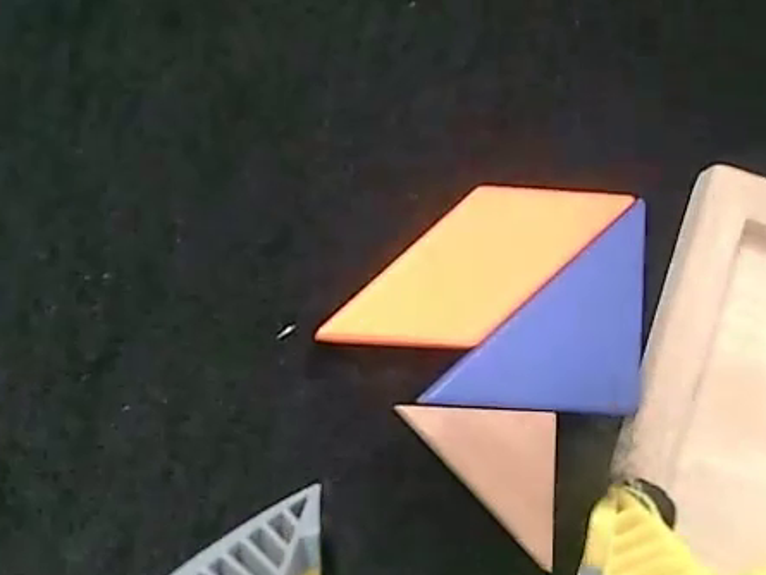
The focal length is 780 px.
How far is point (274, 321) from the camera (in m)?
0.17
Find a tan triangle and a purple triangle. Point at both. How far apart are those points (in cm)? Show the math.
Tan triangle: pixel (503, 457), depth ≈ 16.2 cm
Purple triangle: pixel (570, 343), depth ≈ 16.2 cm
Offset across the image ≈ 2.7 cm
Depth offset = 16.2 − 16.2 = 0.0 cm
Total distance = √(offset across the image² + depth offset²) = √(2.7² + 0.0²) = 2.7 cm
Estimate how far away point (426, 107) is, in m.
0.17
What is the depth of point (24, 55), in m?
0.17
